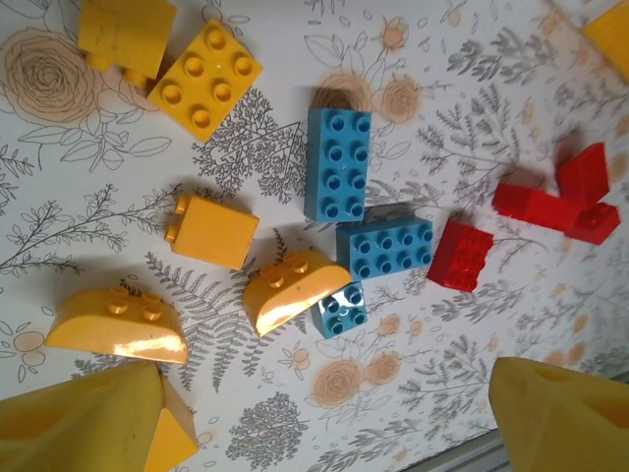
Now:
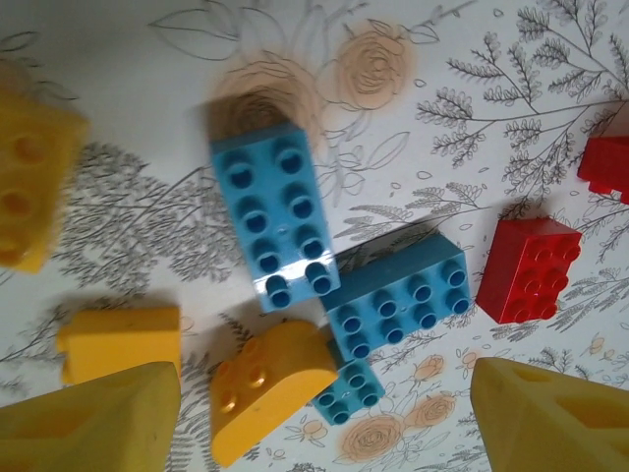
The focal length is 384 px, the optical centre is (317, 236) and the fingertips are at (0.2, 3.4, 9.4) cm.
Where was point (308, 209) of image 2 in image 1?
[363, 157]
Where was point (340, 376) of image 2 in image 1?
[345, 292]
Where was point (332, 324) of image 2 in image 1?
[350, 247]
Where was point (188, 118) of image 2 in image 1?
[303, 91]
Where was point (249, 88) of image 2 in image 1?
[339, 87]
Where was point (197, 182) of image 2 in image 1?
[294, 130]
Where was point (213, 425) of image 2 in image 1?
[260, 300]
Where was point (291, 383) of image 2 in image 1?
[324, 272]
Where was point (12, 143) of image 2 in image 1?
[236, 61]
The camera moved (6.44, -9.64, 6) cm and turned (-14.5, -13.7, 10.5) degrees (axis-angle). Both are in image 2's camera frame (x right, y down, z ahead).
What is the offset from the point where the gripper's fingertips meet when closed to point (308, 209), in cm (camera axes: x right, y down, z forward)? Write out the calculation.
In image 1: (363, 157)
Lens distortion: small
With the camera's turn undone = (363, 157) rotated by (14.5, 13.7, -10.5) degrees = (442, 22)
Disparity in y = 22 - 209 = -187 px
Pixels from centre = 22 - 236 = -214 px
Depth = (focal length × move down - pixels from centre × move ahead) / disparity = (384 × (-9.64) - (-214) × 6) / (-187) = (-3701.76 - (-1284)) / (-187) = -2417.76 / (-187) = 12.9 cm
Right of the camera = (x - centre x) × depth / focal length = (308 - 317) × 12.9 / 384 = -0.3 cm
Down from the camera = (y - centre y) × depth / focal length = (209 - 236) × 12.9 / 384 = -0.9 cm
From the fingertips = (right, down, depth) - fingertips = (-0.3, -0.9, 12.9) - (0.2, 3.4, 9.4) = (-0.5, -4.3, 3.5) cm
Between the fingers? no
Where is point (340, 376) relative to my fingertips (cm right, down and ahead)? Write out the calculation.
In image 1: (345, 292)
Lens distortion: small
With the camera's turn undone = (345, 292) rotated by (14.5, 13.7, -10.5) degrees = (442, 180)
Disparity in y = 180 - 376 = -196 px
Pixels from centre = 180 - 236 = -56 px
Depth = (focal length × move down - pixels from centre × move ahead) / disparity = (384 × (-9.64) - (-56) × 6) / (-196) = (-3701.76 - (-336)) / (-196) = -3365.76 / (-196) = 17.2 cm
Right of the camera = (x - centre x) × depth / focal length = (340 - 317) × 17.2 / 384 = 1.0 cm
Down from the camera = (y - centre y) × depth / focal length = (376 - 236) × 17.2 / 384 = 6.3 cm
From the fingertips = (right, down, depth) - fingertips = (1.0, 6.3, 17.2) - (0.2, 3.4, 9.4) = (0.8, 2.9, 7.8) cm
Between the fingers? no
